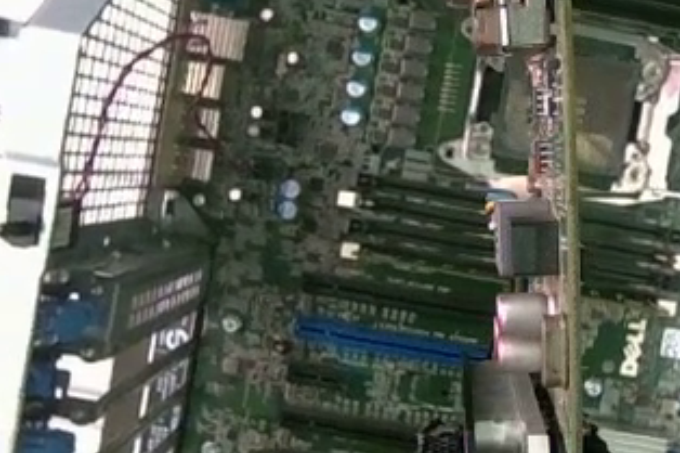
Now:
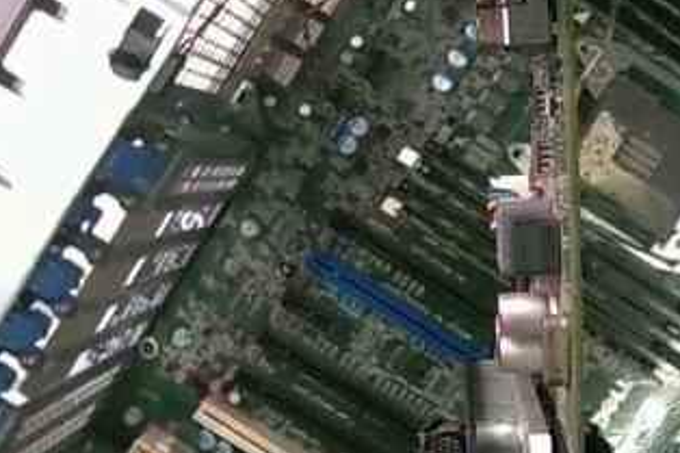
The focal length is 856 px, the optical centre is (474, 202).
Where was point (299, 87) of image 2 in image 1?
[222, 175]
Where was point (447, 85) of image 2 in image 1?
[356, 117]
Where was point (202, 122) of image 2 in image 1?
[139, 247]
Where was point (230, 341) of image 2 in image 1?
[257, 434]
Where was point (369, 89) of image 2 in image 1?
[288, 151]
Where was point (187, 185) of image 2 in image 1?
[151, 309]
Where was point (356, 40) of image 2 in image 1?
[256, 110]
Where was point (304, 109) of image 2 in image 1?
[234, 194]
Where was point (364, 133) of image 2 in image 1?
[299, 192]
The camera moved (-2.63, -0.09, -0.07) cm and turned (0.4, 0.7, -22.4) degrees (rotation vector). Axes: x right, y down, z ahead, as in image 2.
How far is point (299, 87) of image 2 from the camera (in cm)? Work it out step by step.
Match in image 1: (222, 175)
Lens distortion: small
Corrected for the turn = (222, 175) rotated by (-0.4, -0.7, 22.4) degrees = (239, 84)
Shift in x = 239 - 299 = -60 px
Pixels from centre = 239 - 474 = -235 px
Depth = (focal length * move right - pixels from centre * move ahead) / shift = (856 * (-2.63) - (-235) * (-0.07)) / (-60) = (-2251.28 - 16.45) / (-60) = -2267.73 / (-60) = 37.8 cm
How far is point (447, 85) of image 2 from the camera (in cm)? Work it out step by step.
Match in image 1: (356, 117)
Lens distortion: small
Corrected for the turn = (356, 117) rotated by (-0.4, -0.7, 22.4) degrees = (386, 82)
Shift in x = 386 - 447 = -61 px
Pixels from centre = 386 - 474 = -88 px
Depth = (focal length * move right - pixels from centre * move ahead) / shift = (856 * (-2.63) - (-88) * (-0.07)) / (-61) = (-2251.28 - 6.16) / (-61) = -2257.44 / (-61) = 37.0 cm
